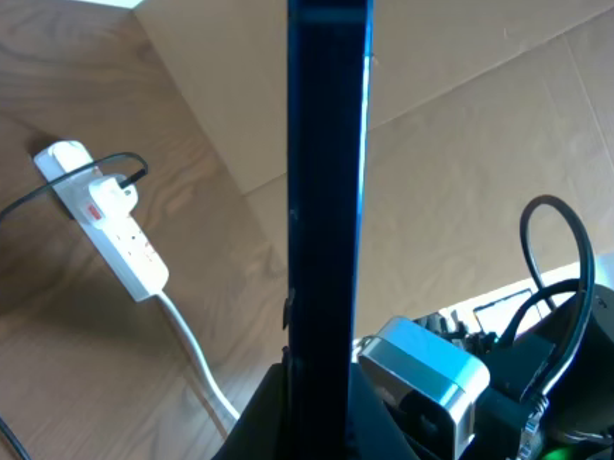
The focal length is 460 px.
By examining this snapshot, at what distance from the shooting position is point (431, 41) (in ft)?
2.538

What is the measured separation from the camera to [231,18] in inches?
33.21

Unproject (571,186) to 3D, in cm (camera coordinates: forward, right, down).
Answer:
(80.6, 47.6, -7.9)

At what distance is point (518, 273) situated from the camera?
2.938ft

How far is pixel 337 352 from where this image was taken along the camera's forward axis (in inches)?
2.59

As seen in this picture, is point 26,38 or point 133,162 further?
point 133,162

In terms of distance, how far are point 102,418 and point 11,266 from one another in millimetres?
172

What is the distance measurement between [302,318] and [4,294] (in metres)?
0.454

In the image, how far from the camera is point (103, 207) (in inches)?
19.82

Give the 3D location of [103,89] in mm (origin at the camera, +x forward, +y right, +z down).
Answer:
(690, -305, -211)

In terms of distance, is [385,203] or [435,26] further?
[385,203]

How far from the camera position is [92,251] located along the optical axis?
536 millimetres

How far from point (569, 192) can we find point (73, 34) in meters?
0.860

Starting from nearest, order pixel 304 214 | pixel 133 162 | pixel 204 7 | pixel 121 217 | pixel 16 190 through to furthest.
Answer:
pixel 304 214
pixel 16 190
pixel 121 217
pixel 133 162
pixel 204 7

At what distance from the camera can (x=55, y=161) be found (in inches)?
20.07

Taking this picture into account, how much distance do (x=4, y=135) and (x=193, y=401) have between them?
14.86 inches

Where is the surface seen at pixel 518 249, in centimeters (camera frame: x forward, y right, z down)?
(87.7, 41.2, 3.8)

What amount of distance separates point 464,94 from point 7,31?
682mm

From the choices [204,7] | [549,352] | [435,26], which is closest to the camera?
[549,352]

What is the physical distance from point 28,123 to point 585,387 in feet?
1.933

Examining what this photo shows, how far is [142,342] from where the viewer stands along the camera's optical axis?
1.807ft

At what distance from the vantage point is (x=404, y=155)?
862 millimetres

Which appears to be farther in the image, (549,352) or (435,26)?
(435,26)
